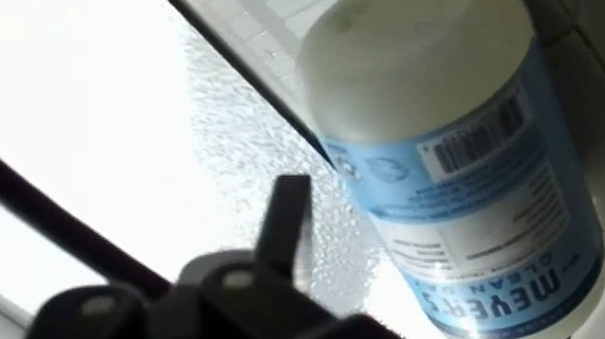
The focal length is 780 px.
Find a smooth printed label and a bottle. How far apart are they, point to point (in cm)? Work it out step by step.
Smooth printed label: pixel (469, 193), depth: about 20.1 cm
Bottle: pixel (435, 119), depth: about 18.9 cm
Difference across the image: about 2.1 cm
Depth difference = 20.1 - 18.9 = 1.2 cm
Distance = sqrt(difference across the image^2 + depth difference^2) = sqrt(2.1^2 + 1.2^2) = 2.4 cm
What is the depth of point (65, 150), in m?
0.347
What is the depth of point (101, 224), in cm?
38.3
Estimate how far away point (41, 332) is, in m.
0.102
